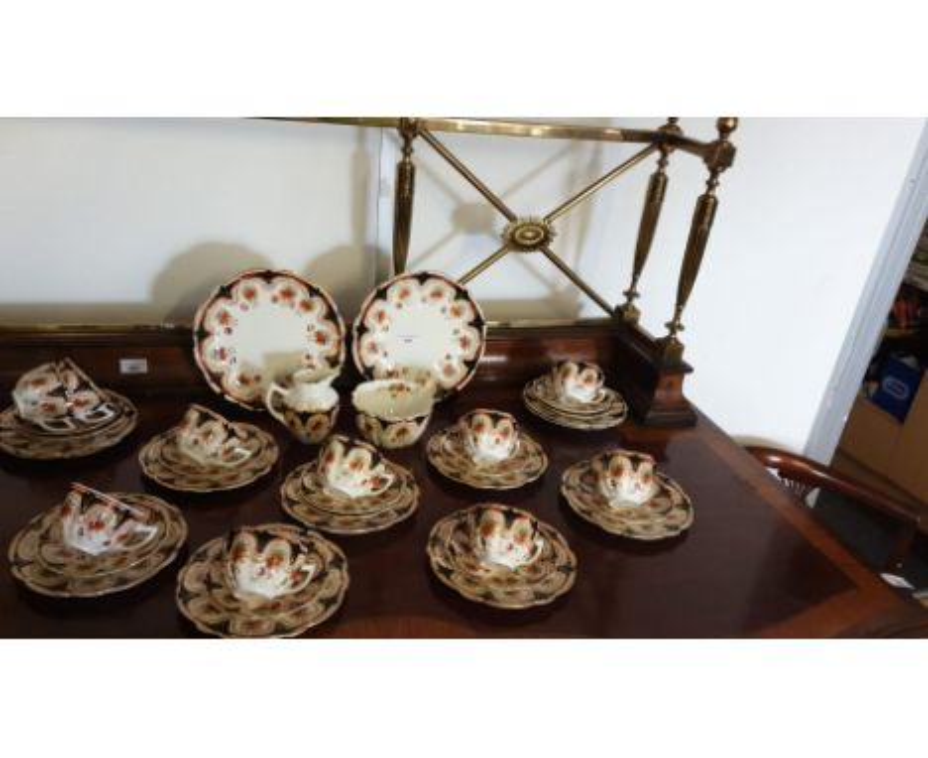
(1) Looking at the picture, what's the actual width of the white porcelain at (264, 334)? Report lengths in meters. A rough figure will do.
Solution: approximately 0.2 meters
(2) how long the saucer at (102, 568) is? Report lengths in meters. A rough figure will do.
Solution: approximately 0.2 meters
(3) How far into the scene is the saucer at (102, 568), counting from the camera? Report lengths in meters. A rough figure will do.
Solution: approximately 1.1 meters
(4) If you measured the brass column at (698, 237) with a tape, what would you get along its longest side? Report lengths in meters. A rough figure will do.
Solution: approximately 0.4 meters
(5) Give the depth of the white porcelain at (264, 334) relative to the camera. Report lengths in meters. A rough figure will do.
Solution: approximately 1.5 meters
